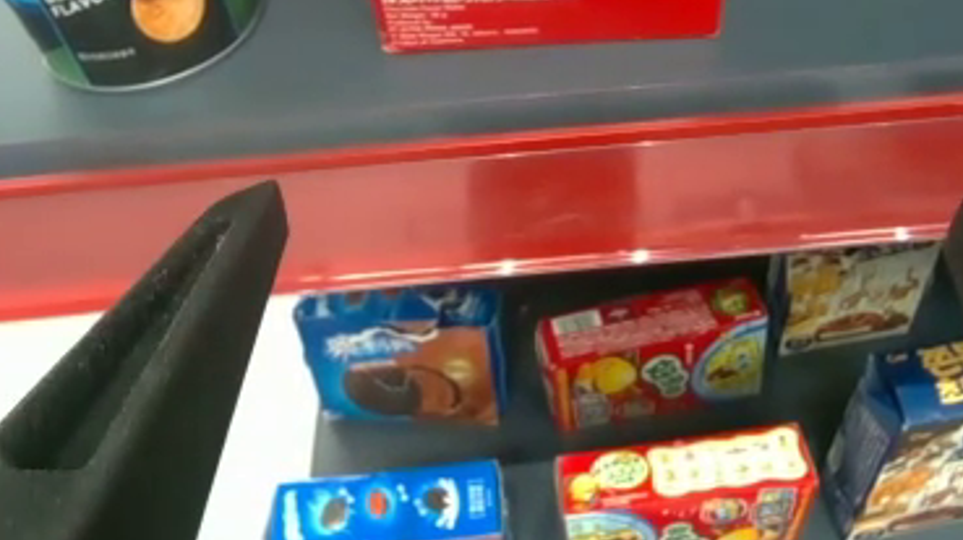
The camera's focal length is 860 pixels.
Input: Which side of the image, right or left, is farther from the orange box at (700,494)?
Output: Left.
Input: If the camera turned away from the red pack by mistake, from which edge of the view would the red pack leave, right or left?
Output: Right.
